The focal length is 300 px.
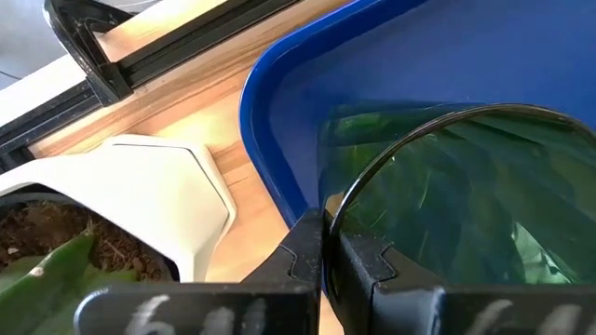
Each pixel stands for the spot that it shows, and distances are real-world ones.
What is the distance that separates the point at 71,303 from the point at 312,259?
0.435 ft

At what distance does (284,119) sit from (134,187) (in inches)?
5.43

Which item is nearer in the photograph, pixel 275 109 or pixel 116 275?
pixel 116 275

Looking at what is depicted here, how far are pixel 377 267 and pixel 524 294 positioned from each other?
3.1cm

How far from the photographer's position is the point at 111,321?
3.6 centimetres

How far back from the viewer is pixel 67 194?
12.7cm

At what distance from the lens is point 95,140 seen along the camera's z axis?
260 mm

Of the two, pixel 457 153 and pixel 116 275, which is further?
pixel 116 275

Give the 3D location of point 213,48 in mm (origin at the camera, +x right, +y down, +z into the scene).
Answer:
(-69, -97, 239)

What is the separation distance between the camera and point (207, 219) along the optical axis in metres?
0.186

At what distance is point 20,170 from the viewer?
0.404 feet

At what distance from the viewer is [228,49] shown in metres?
0.239

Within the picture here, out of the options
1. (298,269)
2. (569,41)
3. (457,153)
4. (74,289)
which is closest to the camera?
(298,269)

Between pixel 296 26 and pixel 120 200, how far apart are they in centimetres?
17.7

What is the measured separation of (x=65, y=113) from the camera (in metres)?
0.241

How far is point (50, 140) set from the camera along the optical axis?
10.23 inches

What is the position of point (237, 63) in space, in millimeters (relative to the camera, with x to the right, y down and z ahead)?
(-51, -86, 242)
